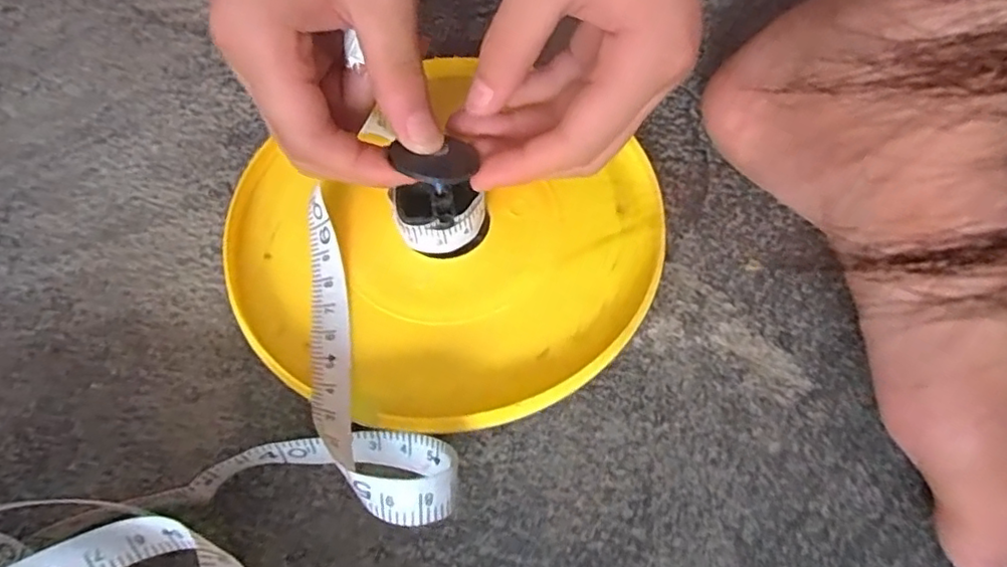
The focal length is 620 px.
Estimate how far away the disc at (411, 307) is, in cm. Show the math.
Opposite edges: (224, 284), (659, 284)
Real span: about 15.5 cm
Span in the image = 659 - 224 = 435 px
Depth = focal length * real span / span in the image = 620 * 15.5 / 435 = 22.1 cm
